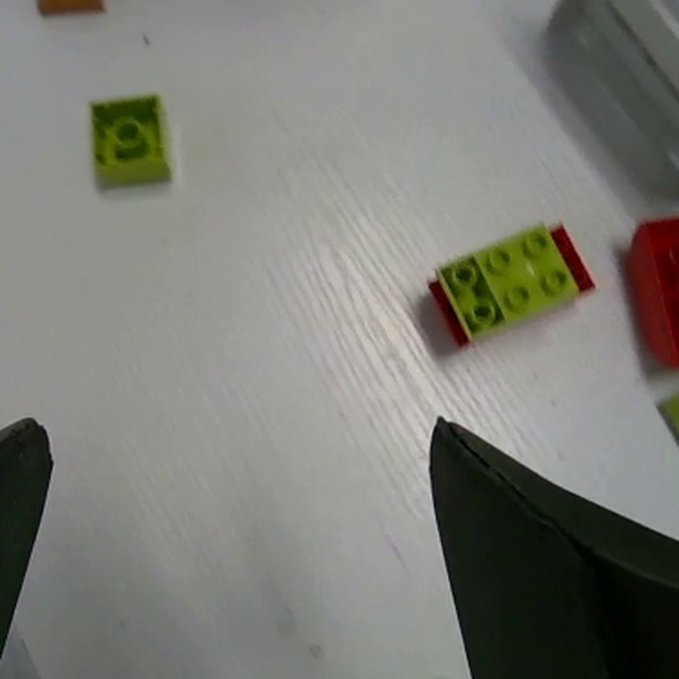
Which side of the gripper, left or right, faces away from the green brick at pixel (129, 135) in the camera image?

Right.

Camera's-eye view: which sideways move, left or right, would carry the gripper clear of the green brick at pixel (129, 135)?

Right.

